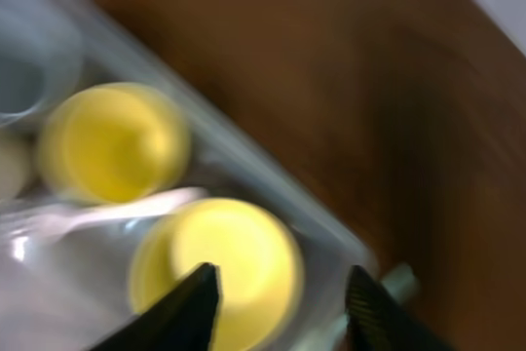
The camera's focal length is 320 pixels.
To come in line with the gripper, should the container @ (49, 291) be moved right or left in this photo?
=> right
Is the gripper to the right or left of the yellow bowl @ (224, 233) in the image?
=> right
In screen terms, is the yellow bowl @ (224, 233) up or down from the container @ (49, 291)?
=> up
